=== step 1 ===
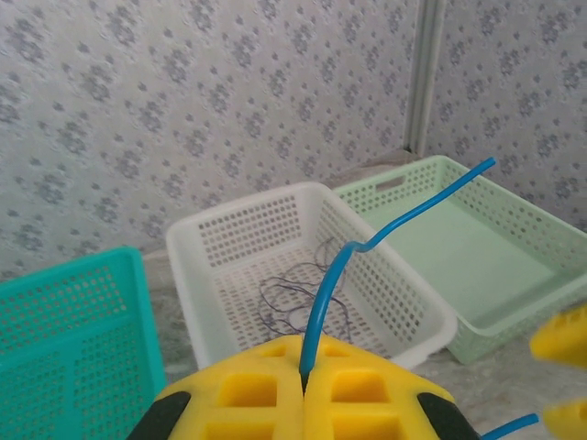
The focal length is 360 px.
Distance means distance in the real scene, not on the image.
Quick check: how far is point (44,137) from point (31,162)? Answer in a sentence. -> Point (44,137) and point (31,162) sit about 4.1 centimetres from each other.
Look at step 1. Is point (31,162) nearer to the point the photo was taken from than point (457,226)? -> yes
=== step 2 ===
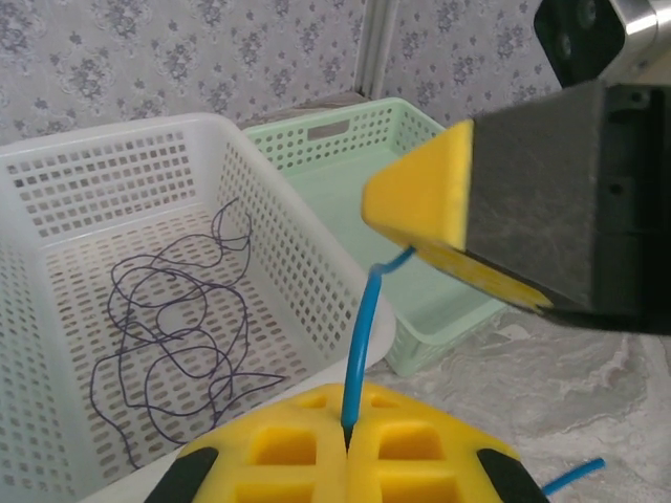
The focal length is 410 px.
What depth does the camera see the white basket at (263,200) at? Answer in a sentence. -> Measured from the camera, the white basket at (263,200) is 40.4 centimetres away.
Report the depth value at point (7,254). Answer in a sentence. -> From the viewpoint of this photo, point (7,254) is 37.2 centimetres away.
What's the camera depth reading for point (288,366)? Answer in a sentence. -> Seen from the camera, point (288,366) lies at a depth of 36.7 centimetres.
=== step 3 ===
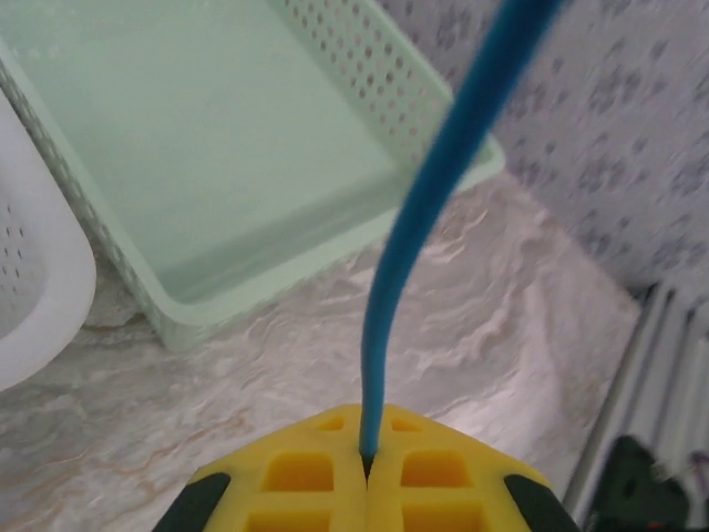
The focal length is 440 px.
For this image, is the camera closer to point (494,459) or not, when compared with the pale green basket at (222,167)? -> yes
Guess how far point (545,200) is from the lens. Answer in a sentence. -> Point (545,200) lies at roughly 52.0 centimetres from the camera.
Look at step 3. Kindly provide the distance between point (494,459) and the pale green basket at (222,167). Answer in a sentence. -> The actual distance between point (494,459) and the pale green basket at (222,167) is close to 28.5 centimetres.
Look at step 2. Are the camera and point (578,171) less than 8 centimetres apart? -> no
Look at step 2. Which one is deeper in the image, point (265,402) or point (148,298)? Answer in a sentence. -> Of the pair point (148,298) and point (265,402), the one farther out is point (148,298).
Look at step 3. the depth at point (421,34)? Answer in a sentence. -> The picture puts point (421,34) at a depth of 51.2 centimetres.
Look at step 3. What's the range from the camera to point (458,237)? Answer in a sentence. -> The z-distance from the camera to point (458,237) is 37.5 centimetres.
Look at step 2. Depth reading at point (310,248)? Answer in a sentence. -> As far as I can tell, point (310,248) is 35.5 centimetres from the camera.
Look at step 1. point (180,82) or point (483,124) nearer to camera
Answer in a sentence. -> Between point (180,82) and point (483,124), the one more in the foreground is point (180,82).
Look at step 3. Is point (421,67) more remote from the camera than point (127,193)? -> yes
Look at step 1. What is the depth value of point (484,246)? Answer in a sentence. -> The camera's distance to point (484,246) comes out to 60.2 centimetres.
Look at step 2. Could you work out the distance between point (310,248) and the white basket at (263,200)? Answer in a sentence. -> The vector from point (310,248) to the white basket at (263,200) has a length of 8.5 centimetres.
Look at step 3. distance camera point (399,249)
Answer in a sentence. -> The camera sees point (399,249) at a depth of 4.6 centimetres.
